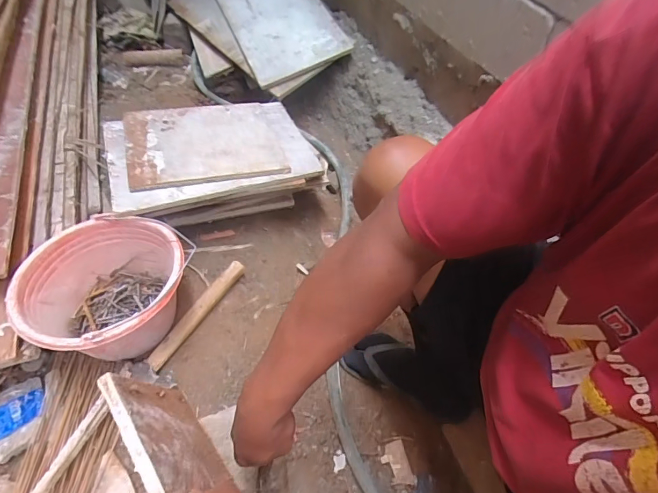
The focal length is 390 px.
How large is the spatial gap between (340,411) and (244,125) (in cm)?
66.6

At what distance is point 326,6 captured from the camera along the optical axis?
1240mm

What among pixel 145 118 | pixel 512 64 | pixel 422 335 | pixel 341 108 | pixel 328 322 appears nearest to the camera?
pixel 328 322

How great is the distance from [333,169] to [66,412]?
2.632 feet

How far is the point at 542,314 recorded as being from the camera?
336mm

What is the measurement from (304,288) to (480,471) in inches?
20.27

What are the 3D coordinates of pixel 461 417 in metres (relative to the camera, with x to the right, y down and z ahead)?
(0.235, 0.301, 0.707)

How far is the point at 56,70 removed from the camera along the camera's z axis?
1.05 meters

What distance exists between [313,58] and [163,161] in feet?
1.99

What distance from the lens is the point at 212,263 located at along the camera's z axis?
2.881 feet

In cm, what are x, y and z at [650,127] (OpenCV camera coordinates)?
(16.9, -6.3, 19.6)

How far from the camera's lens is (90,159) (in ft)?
3.19

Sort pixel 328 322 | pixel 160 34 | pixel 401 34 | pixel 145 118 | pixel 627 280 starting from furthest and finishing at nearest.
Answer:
pixel 160 34 → pixel 401 34 → pixel 145 118 → pixel 328 322 → pixel 627 280

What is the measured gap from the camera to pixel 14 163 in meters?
0.74

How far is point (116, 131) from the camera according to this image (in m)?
0.87

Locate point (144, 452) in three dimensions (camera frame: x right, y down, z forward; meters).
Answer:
(-0.174, 0.194, 0.391)

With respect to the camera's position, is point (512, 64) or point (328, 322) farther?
point (512, 64)

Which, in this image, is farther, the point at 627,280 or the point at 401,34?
the point at 401,34

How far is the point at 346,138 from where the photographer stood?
121.3cm

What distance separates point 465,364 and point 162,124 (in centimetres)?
79.9

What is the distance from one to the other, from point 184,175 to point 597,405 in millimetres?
747

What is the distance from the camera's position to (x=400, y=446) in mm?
699

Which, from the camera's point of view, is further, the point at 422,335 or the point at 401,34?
the point at 401,34
